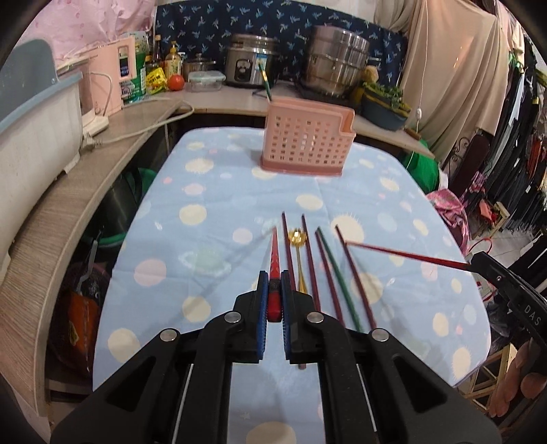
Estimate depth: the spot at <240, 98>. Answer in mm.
~670 mm
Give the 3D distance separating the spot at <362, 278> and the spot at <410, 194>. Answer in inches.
~13.0 in
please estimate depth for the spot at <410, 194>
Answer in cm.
~46.4 cm
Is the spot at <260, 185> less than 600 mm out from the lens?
yes
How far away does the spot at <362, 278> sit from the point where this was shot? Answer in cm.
~28.1 cm
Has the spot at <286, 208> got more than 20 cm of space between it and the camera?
yes
